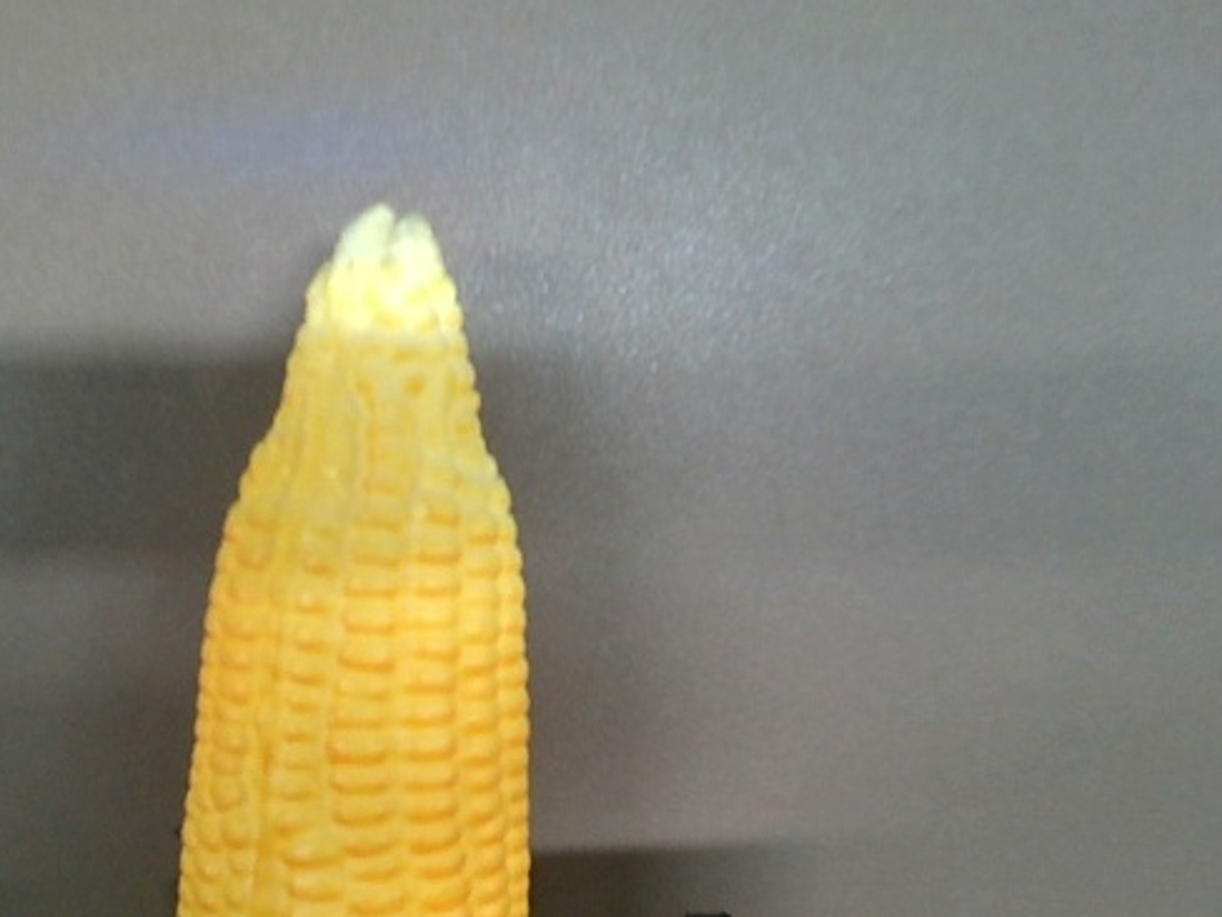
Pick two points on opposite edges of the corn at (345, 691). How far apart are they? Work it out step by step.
Physical span ≈ 4.2 cm
Endpoints: (199, 687), (527, 698)
Span in pixels = √((527 - 199)² + (698 - 687)²) = 328 px
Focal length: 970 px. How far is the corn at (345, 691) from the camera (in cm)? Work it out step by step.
Distance from the camera = focal length · physical span / span in pixels = 970 · 4.2 / 328 = 12.4 cm
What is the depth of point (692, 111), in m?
0.131
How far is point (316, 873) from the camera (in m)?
0.117
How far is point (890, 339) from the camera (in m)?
0.139
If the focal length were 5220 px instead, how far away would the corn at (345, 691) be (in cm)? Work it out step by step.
Distance from the camera = focal length · physical span / span in pixels = 5220 · 4.2 / 328 = 66.8 cm
